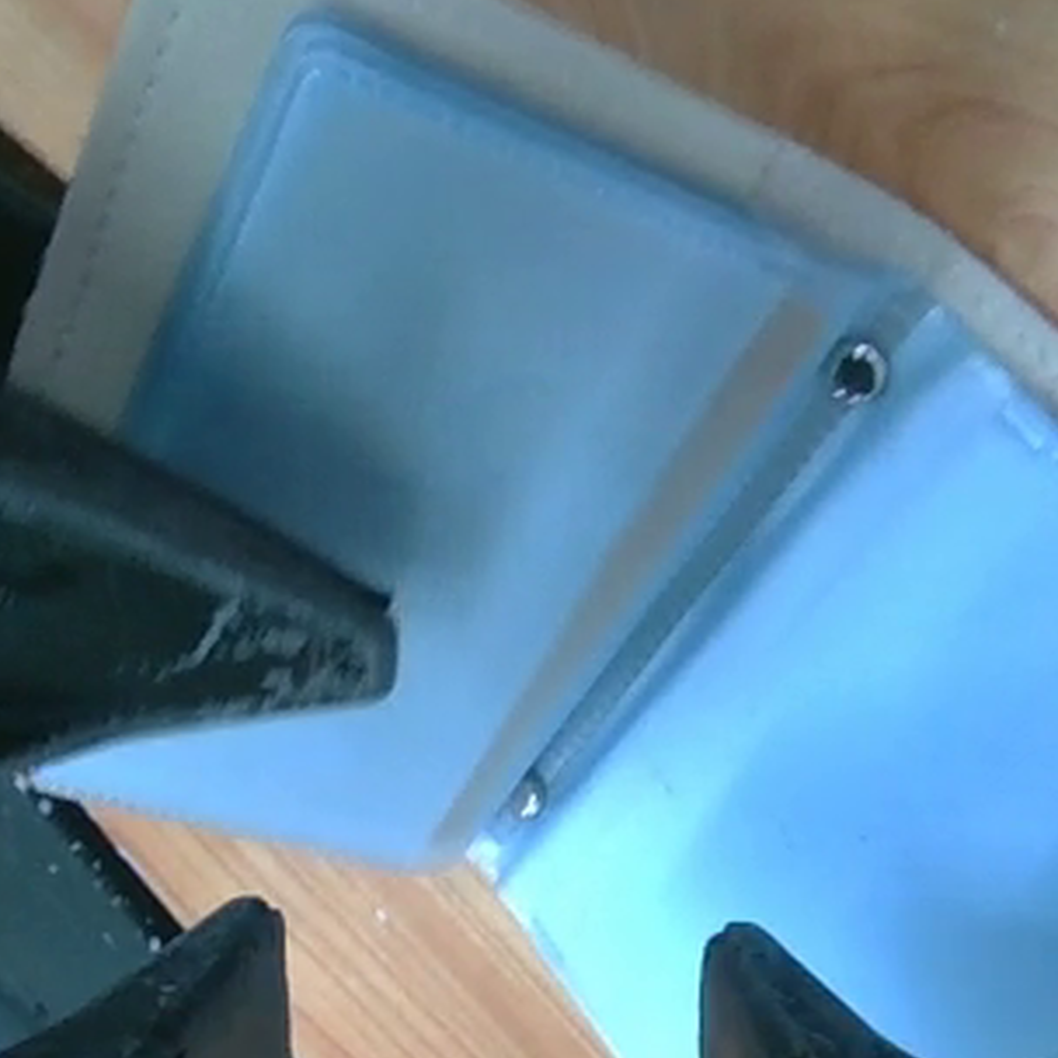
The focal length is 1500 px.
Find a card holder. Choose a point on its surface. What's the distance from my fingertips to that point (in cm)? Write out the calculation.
Where the fingertips would meet: at (488, 938), depth ≈ 14.9 cm
Card holder: at (885, 680), depth ≈ 16.2 cm
Forward = object depth - fingertip depth = 16.2 - 14.9 = 1.3 cm
Right of the fingertips ≈ 4.2 cm
Down from the fingertips ≈ -2.6 cm
Straight-line distance = √(forward² + right² + down²) = √(1.3² + 4.2² + (-2.6)²) = 5.1 cm
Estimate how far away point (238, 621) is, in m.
0.141
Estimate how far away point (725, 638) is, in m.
0.174
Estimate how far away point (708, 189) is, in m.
0.138
